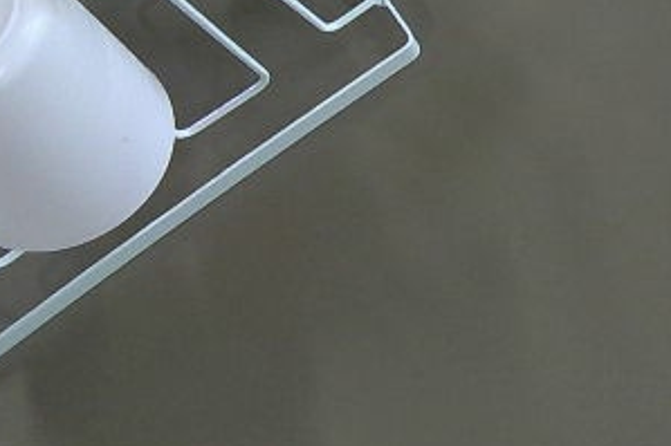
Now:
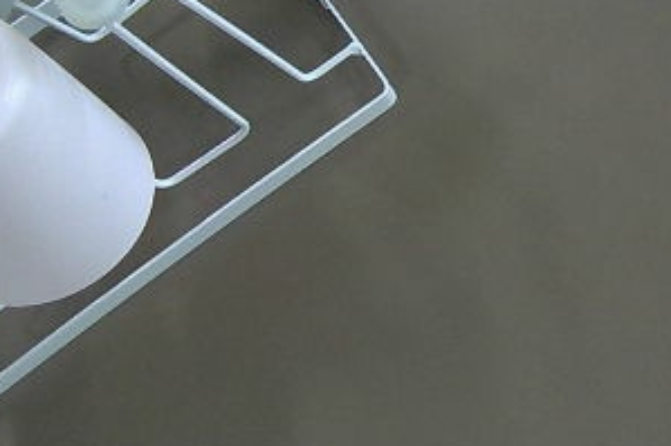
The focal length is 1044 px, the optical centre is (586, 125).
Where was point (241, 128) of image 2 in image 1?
[261, 78]
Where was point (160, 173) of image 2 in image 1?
[180, 122]
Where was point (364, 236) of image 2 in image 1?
[386, 190]
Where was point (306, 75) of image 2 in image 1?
[328, 24]
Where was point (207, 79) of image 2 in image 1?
[226, 28]
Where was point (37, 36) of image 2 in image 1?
out of view
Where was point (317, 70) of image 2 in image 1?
[339, 20]
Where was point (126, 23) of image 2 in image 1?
out of view
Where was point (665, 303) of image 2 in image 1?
out of view
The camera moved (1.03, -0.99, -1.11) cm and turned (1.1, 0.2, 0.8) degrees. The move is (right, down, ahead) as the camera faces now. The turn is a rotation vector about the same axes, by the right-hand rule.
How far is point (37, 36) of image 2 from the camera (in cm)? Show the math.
In image 1: out of view, so can't triangulate
Estimated depth ~ 46.6 cm
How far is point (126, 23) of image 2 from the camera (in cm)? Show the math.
In image 1: out of view, so can't triangulate
Estimated depth ~ 46.6 cm
